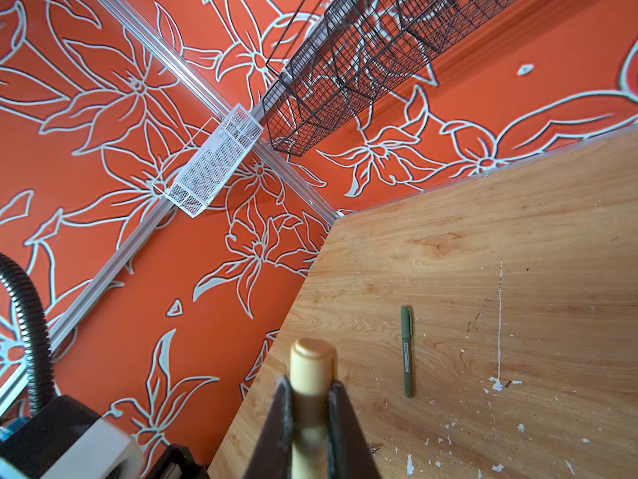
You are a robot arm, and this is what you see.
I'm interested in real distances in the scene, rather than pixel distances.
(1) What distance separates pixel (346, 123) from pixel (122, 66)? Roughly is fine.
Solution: 58 centimeters.
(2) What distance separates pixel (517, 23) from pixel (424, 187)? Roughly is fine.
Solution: 35 centimeters.
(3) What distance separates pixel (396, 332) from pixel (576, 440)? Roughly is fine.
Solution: 25 centimeters.
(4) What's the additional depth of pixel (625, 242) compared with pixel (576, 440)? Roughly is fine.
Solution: 6 centimeters.
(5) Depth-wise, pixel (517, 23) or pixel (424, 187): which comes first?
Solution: Pixel (517, 23).
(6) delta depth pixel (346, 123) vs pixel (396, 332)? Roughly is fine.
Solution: 18 centimeters.
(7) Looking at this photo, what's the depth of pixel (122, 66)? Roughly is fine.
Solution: 70 centimeters.
